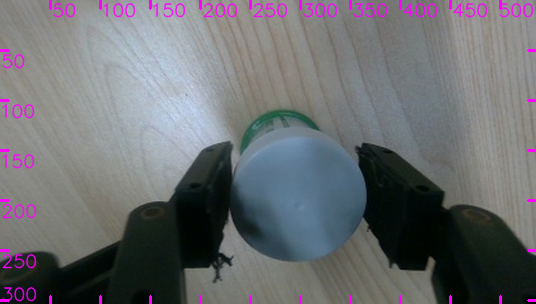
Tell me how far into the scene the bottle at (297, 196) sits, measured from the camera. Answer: 3.0in.
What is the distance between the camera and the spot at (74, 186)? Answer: 5.3in.
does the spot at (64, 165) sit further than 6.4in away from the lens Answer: No.
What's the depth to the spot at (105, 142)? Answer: 5.0in.
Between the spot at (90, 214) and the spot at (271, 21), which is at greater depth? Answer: The spot at (90, 214).
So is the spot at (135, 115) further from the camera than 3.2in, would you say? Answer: Yes.
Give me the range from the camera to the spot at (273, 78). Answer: 4.8in.
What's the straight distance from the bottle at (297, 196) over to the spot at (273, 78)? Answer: 2.5in.
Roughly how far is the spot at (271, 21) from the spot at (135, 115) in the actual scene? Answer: 2.9in.
